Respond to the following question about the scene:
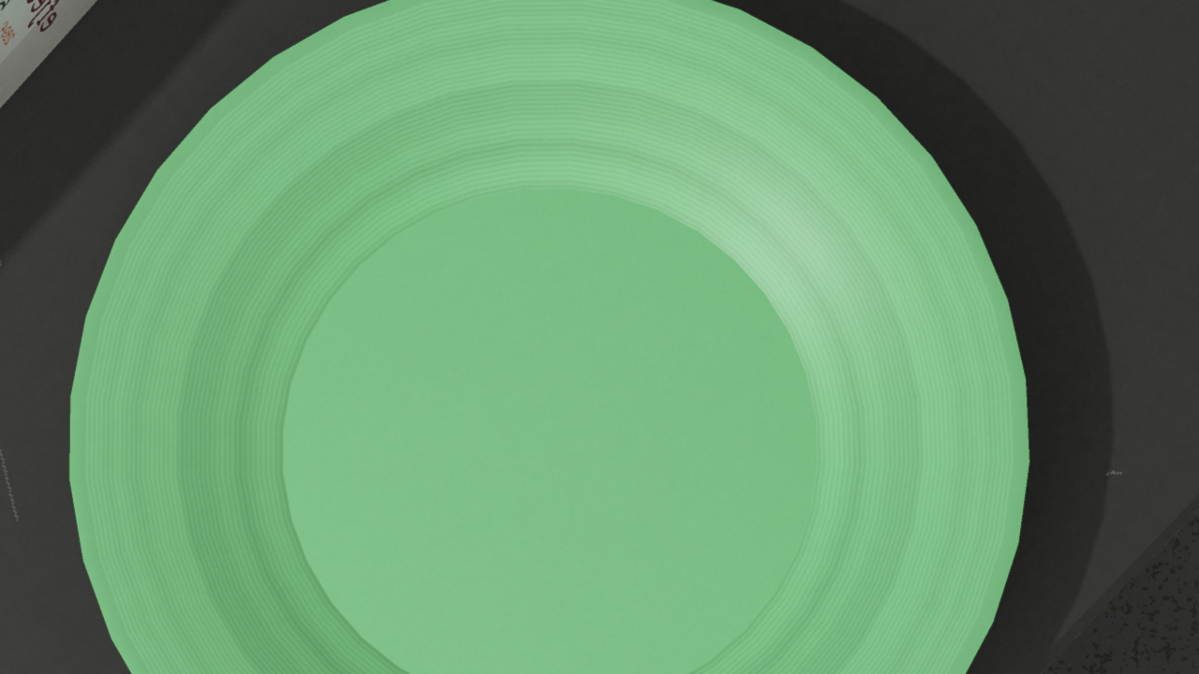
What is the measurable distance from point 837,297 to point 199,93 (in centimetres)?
14.1

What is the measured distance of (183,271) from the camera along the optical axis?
78.1 cm

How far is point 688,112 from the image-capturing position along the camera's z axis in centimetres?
79.2

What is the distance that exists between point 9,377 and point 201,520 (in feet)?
0.177

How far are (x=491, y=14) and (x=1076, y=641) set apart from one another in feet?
2.624

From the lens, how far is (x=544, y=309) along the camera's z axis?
791mm

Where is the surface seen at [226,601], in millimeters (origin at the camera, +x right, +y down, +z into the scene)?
(-75, 53, 770)

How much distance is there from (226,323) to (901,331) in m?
0.138

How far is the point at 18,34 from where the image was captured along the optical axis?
0.782m

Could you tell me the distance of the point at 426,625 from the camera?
777mm

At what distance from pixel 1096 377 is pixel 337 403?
0.157 metres

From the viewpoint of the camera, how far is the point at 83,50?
31.81 inches

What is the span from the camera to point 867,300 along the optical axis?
0.785 metres

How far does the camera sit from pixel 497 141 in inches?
31.31

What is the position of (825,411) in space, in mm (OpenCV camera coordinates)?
(47, 15, 786)

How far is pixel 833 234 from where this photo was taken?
0.788 meters

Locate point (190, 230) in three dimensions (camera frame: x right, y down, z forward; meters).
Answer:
(-0.084, -0.022, 0.781)

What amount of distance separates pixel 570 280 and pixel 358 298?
1.74 inches
